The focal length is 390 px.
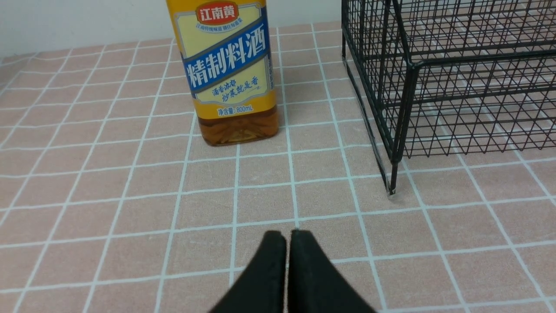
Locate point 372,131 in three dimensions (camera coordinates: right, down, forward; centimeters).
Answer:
(8.9, -2.8, 37.6)

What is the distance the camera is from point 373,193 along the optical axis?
31.8cm

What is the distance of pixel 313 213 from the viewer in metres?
0.31

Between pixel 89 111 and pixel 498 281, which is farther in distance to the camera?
pixel 89 111

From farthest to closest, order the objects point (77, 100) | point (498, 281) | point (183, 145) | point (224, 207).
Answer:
point (77, 100) > point (183, 145) > point (224, 207) > point (498, 281)

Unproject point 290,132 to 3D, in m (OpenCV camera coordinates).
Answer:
(0.011, -0.029, 0.387)

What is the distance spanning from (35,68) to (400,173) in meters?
0.49

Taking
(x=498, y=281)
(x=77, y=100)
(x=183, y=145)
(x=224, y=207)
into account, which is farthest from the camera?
(x=77, y=100)

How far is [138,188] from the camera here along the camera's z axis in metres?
0.34

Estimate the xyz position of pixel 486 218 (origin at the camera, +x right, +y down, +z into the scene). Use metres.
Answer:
(0.153, 0.042, 0.292)

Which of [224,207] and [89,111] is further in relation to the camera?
[89,111]

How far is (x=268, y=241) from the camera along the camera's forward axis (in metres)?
0.10

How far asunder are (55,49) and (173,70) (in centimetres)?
20.9

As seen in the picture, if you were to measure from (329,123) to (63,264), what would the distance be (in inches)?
10.22

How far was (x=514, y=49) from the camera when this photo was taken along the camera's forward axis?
0.43m

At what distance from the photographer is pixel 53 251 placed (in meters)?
0.30

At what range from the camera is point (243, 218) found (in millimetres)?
309

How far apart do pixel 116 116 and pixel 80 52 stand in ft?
0.63

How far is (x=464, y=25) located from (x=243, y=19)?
1.127ft

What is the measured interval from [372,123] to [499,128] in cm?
11.4

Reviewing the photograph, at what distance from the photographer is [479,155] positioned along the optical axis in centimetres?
34.2

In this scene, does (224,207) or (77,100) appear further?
(77,100)

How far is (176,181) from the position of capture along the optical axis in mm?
346
